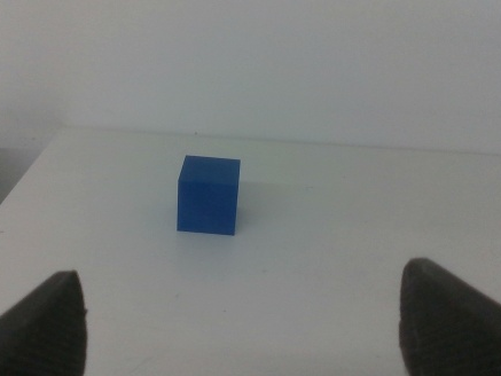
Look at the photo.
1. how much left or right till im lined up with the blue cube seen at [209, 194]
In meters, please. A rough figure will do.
0.02 to the left
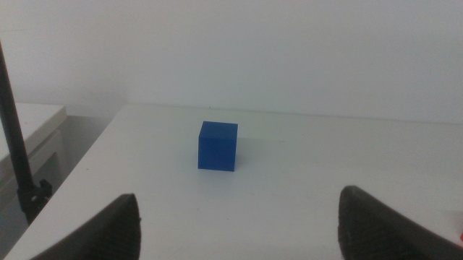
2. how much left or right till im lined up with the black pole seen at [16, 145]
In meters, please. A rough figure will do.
0.29 to the left
